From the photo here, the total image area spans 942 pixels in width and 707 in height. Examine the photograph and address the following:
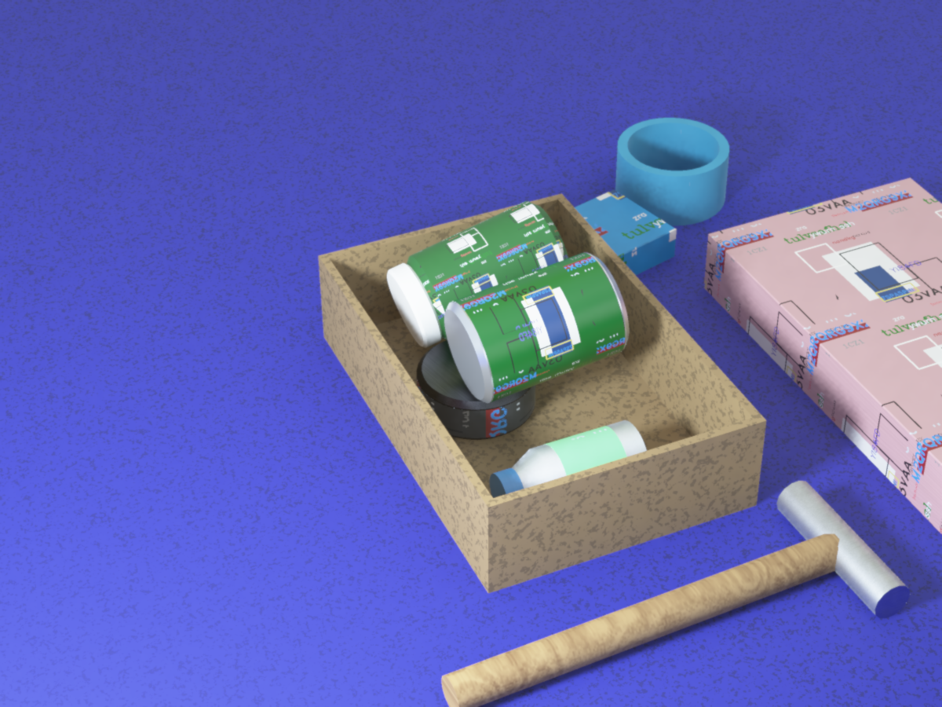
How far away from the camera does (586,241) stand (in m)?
1.389

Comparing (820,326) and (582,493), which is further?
(820,326)

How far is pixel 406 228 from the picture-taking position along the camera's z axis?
4.993 feet

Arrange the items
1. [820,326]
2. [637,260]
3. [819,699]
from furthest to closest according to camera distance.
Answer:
1. [637,260]
2. [820,326]
3. [819,699]

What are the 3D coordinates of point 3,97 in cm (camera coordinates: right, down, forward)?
(-42.9, -23.5, 169.7)

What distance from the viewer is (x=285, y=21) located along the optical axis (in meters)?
1.810

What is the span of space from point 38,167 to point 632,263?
20.84 inches

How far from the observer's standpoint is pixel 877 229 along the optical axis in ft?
4.669

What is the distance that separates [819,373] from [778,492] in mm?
106

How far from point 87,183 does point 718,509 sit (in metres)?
0.650

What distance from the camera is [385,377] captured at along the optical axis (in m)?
1.279

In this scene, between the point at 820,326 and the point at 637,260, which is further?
the point at 637,260

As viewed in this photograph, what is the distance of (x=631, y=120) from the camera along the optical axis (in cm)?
165.6

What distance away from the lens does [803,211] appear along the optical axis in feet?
4.737

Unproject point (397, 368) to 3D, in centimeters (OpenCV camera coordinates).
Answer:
(-5.0, 1.0, 125.5)

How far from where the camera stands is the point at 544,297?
124.9 cm

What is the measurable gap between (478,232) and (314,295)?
0.573 ft
